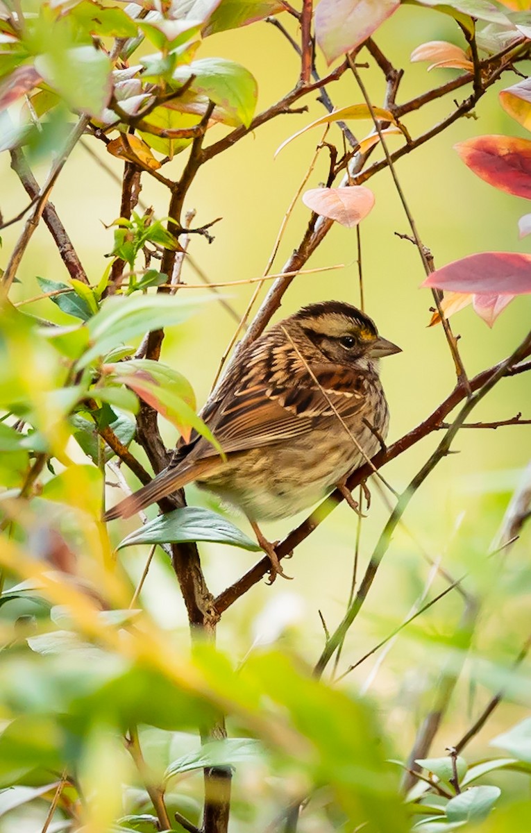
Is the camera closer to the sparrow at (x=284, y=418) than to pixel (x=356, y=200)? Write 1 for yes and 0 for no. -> 0
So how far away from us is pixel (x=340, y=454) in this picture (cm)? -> roughly 60.2cm
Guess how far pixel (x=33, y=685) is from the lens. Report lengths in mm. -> roughly 247mm
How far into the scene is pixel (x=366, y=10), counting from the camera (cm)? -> roughly 33.7cm
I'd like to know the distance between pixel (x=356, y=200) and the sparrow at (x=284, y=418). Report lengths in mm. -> roughly 234mm
